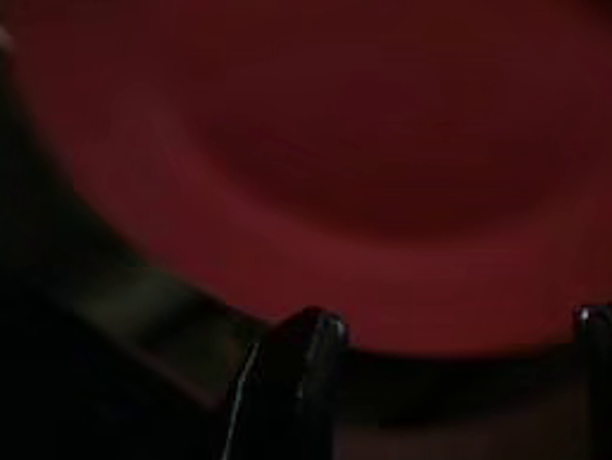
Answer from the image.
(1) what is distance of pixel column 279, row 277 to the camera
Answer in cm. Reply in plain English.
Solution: The camera is separated from pixel column 279, row 277 by 28.4 cm.
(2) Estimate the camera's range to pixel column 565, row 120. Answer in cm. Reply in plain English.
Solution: Relative to the camera, pixel column 565, row 120 sits at a depth of 25.2 cm.
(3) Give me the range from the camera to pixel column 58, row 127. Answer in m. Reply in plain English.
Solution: The distance between the lens and pixel column 58, row 127 is 0.270 m.
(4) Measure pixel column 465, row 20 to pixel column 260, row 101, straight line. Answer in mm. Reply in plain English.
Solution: As the crow flies, pixel column 465, row 20 to pixel column 260, row 101 is 63 mm.
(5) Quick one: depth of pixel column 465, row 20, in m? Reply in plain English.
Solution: The estimated depth of pixel column 465, row 20 from the camera is 0.243 m.
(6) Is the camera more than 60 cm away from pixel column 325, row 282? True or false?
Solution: false
